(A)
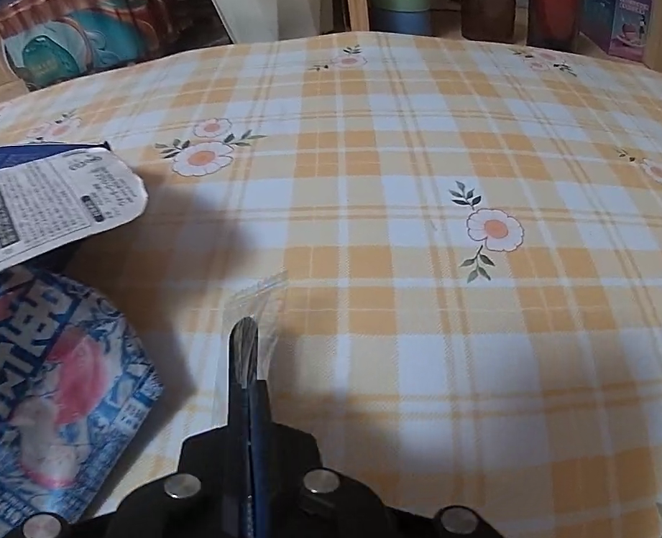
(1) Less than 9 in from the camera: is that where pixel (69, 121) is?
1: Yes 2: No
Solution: 2: No
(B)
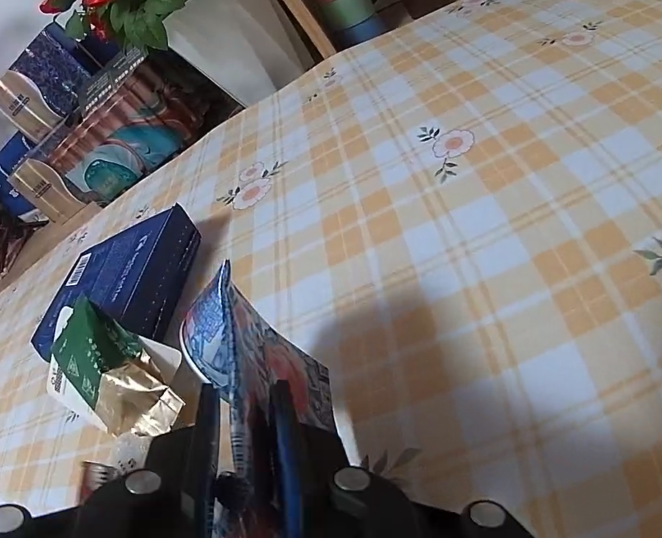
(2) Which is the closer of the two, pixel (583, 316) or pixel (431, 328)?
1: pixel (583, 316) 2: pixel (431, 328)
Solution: 1: pixel (583, 316)
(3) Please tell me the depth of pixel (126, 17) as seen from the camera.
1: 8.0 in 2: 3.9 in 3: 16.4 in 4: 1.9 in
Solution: 3: 16.4 in
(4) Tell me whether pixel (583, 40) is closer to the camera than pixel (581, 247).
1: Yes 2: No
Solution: 2: No
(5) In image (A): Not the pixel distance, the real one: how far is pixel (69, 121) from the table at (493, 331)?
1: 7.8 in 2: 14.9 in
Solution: 2: 14.9 in
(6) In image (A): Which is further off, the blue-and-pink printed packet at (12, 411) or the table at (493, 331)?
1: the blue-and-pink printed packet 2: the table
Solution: 2: the table
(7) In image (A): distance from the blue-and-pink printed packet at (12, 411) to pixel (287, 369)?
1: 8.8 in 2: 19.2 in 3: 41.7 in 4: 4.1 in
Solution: 4: 4.1 in
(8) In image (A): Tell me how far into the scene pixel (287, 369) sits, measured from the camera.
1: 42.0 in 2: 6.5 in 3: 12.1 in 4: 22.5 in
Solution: 2: 6.5 in
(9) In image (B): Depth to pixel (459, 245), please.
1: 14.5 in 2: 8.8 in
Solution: 2: 8.8 in
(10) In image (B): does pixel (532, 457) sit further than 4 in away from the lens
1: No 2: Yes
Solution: 2: Yes
